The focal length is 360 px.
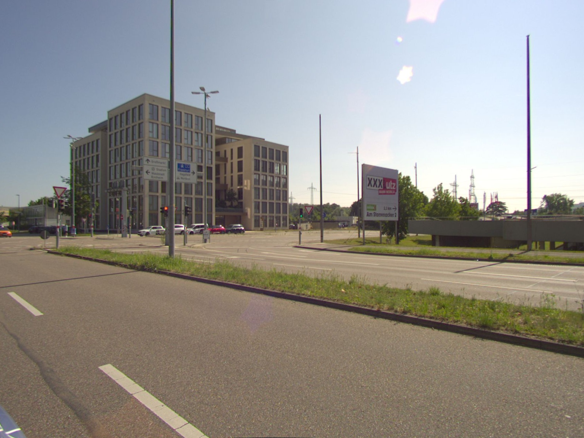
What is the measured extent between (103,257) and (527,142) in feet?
72.2

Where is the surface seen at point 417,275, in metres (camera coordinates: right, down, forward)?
(3.80, 1.67, 11.33)

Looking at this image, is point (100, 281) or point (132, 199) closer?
point (100, 281)

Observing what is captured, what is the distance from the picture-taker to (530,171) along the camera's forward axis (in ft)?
66.4

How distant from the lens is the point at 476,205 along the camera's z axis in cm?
6971

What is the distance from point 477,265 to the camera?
591 inches

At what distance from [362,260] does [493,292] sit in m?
9.67

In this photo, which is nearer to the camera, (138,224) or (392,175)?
(392,175)

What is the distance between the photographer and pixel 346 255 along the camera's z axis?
21.8 m

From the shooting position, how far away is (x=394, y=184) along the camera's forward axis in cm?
3117

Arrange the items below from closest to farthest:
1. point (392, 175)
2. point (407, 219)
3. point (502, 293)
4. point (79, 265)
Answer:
point (502, 293) < point (79, 265) < point (392, 175) < point (407, 219)

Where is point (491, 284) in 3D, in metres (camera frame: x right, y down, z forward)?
(5.04, 1.61, 9.52)

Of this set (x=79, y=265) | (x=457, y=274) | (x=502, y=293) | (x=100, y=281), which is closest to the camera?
(x=502, y=293)

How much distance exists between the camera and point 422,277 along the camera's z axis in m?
10.7

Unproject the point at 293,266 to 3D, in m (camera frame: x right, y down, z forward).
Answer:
(0.03, 1.78, 14.02)

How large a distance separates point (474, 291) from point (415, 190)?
3648cm

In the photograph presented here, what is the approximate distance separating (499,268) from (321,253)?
11425 millimetres

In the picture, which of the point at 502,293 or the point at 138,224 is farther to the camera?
the point at 138,224

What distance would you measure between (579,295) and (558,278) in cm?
345

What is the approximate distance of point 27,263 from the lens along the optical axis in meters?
14.7

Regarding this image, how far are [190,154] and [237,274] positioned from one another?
73329 mm

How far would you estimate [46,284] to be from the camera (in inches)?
357

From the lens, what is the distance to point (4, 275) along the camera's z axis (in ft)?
36.4
